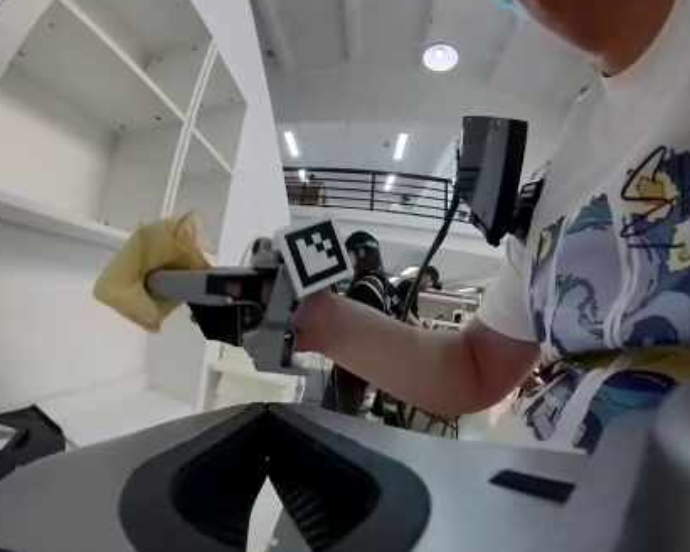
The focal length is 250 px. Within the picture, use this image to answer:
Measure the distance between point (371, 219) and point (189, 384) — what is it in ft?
12.155

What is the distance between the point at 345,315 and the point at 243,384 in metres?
1.206

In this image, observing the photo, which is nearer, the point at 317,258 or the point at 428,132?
the point at 317,258

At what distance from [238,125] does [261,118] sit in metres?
0.951

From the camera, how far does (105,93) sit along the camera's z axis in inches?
12.40

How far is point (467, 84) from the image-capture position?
12.605 ft

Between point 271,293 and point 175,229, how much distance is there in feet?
0.350

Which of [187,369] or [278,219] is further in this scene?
[278,219]

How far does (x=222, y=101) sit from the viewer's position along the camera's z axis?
2.466 ft

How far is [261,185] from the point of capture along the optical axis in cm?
169.5

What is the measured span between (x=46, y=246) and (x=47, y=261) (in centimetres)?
3.7

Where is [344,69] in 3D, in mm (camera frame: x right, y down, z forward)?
(190, -3562, 3816)

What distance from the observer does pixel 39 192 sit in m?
0.280

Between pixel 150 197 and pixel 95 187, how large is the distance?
206mm

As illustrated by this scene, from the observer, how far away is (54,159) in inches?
11.84

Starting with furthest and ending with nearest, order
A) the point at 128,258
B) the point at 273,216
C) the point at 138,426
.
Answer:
the point at 273,216, the point at 138,426, the point at 128,258

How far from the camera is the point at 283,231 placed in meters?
0.216

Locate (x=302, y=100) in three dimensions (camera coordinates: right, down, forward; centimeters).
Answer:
(-64.2, -335.6, 427.0)

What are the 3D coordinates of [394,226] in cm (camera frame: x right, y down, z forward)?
(78.9, -77.2, 407.8)

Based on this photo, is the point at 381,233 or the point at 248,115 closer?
the point at 248,115

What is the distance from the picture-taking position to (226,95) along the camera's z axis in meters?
0.721

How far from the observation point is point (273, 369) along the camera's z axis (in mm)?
234

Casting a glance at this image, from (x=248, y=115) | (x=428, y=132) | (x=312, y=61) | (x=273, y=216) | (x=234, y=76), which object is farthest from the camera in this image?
(x=428, y=132)
